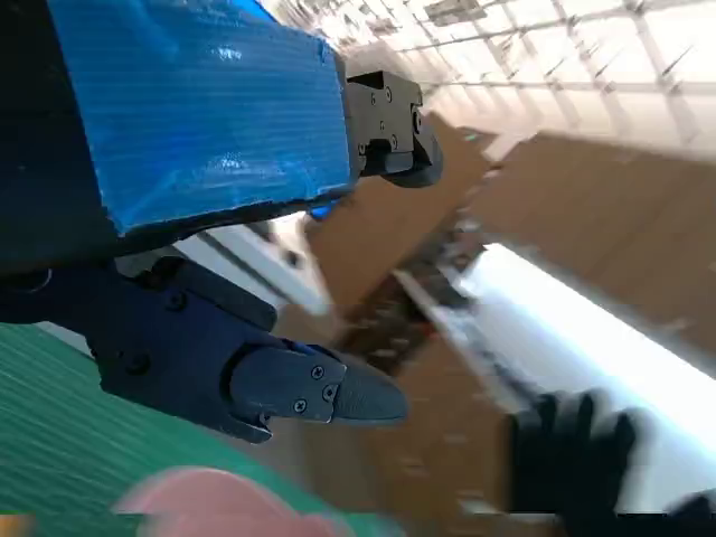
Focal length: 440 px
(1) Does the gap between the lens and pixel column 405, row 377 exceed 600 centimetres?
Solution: no
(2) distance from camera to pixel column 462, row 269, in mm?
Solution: 3504 millimetres
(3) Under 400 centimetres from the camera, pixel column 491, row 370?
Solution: yes
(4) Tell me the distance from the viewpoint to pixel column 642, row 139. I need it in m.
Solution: 3.102 metres
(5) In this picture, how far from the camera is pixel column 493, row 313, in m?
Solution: 2.876 metres
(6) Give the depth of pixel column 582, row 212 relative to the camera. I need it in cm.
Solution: 253.5 centimetres
